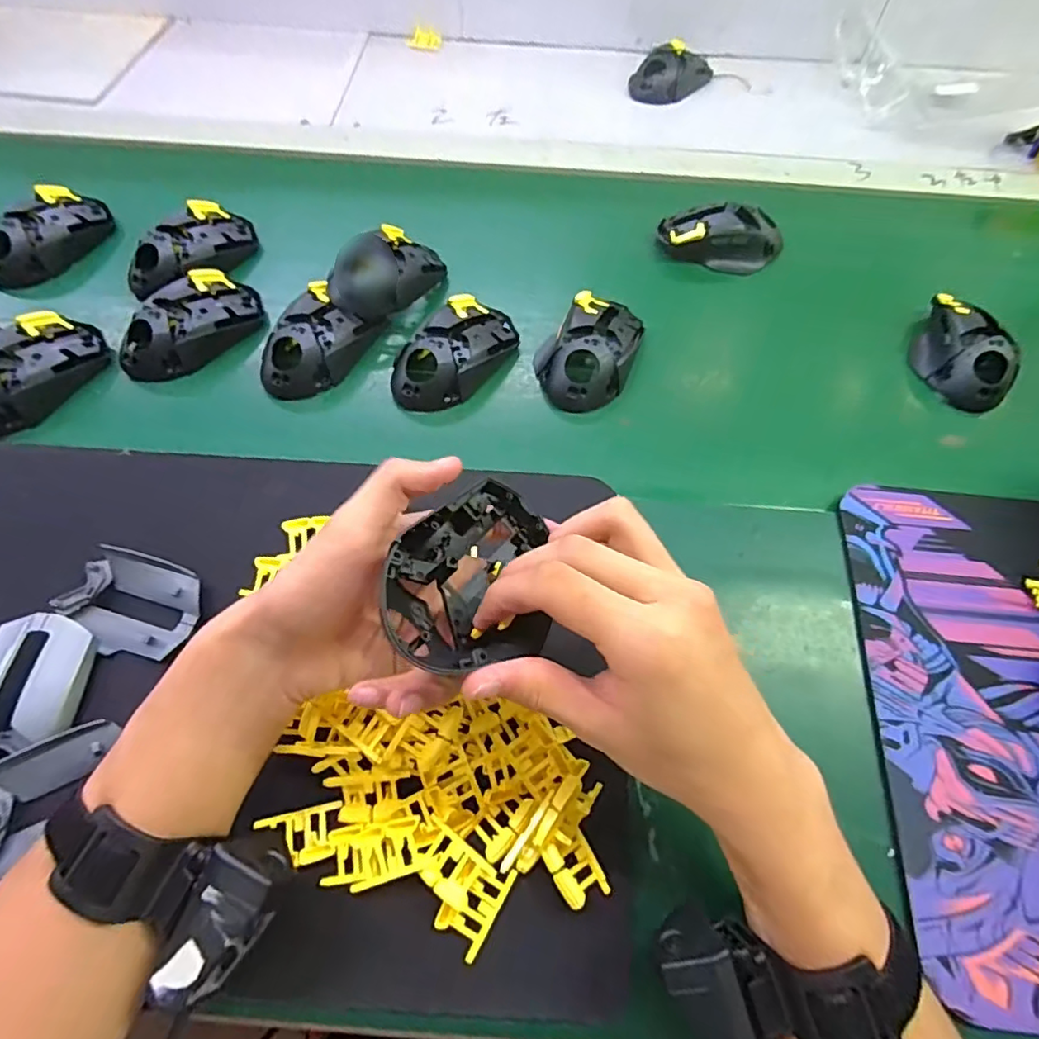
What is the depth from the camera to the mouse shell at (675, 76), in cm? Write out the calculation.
Edge pixels: (630, 98), (700, 54)
Actual size across the line of sight ≈ 9.8 cm
Apparent size = √((700 − 630)² + (98 − 54)²) = 83 px
Focal length ≈ 580 px
Distance = focal length × actual size ÷ apparent size = 580 × 9.8 ÷ 83 = 68.5 cm
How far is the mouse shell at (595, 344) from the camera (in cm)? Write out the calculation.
Edge pixels: (624, 305), (554, 408)
Actual size across the line of sight ≈ 9.9 cm
Apparent size = √((624 − 554)² + (408 − 305)²) = 125 px
Distance = focal length × actual size ÷ apparent size = 580 × 9.9 ÷ 125 = 45.9 cm
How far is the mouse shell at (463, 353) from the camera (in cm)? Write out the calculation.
Edge pixels: (399, 407), (498, 309)
Actual size across the line of sight ≈ 11.0 cm
Apparent size = √((498 − 399)² + (407 − 309)²) = 139 px
Distance = focal length × actual size ÷ apparent size = 580 × 11.0 ÷ 139 = 45.9 cm
